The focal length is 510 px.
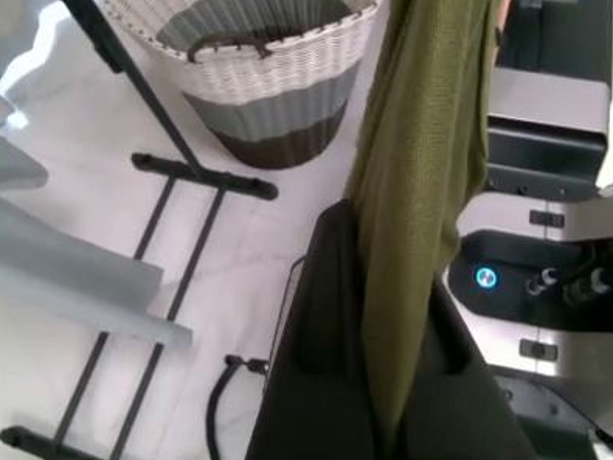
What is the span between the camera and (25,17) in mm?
1504

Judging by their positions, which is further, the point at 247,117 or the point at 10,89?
the point at 10,89

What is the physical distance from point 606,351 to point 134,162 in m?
1.225

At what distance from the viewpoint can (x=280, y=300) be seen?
118.2 centimetres

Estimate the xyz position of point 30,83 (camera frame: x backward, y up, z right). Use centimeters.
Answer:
(-150.6, 43.6, -81.9)

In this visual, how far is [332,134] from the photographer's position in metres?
1.290

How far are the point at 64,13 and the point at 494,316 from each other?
5.507ft

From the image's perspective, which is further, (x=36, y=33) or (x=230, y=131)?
(x=36, y=33)

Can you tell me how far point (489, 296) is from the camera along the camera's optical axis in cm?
39.9

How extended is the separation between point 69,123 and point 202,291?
656mm

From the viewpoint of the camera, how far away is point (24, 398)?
1175mm

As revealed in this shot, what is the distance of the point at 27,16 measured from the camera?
4.949 feet

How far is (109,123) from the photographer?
1423 mm

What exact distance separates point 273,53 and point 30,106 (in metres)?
0.946

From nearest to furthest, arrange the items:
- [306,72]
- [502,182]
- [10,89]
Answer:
[502,182] < [306,72] < [10,89]

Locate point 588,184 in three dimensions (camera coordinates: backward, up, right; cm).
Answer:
(-41.8, 3.8, 23.7)

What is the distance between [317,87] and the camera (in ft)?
3.379

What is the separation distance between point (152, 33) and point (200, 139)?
1.044ft

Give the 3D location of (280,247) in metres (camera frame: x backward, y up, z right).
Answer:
(-1.235, -0.044, -0.063)

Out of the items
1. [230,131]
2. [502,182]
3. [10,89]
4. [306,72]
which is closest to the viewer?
[502,182]

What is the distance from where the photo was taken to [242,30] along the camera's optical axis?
4.079 feet

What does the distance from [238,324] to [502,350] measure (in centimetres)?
86.7

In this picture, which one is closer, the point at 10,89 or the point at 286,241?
the point at 286,241
